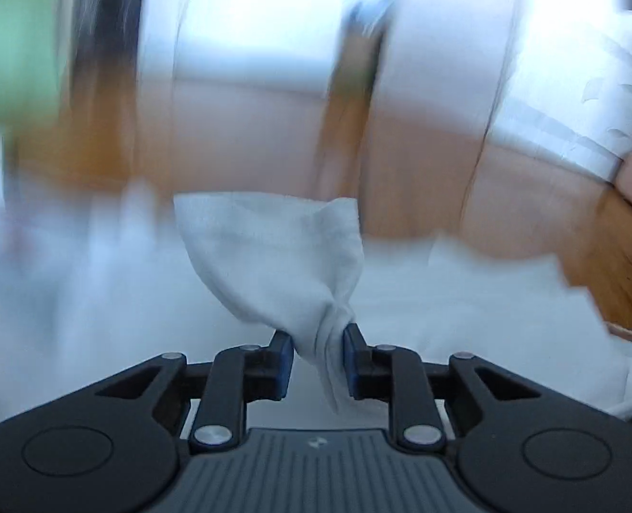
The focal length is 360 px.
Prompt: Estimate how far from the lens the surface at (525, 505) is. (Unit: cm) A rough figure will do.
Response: 4 cm

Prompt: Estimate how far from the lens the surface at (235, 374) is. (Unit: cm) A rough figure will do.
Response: 9 cm

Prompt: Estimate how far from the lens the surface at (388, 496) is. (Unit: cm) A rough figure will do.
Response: 5 cm

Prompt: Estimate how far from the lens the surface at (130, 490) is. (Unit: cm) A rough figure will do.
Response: 4 cm

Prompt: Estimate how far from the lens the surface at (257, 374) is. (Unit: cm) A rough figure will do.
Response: 9 cm

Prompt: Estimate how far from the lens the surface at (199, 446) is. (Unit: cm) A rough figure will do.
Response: 6 cm

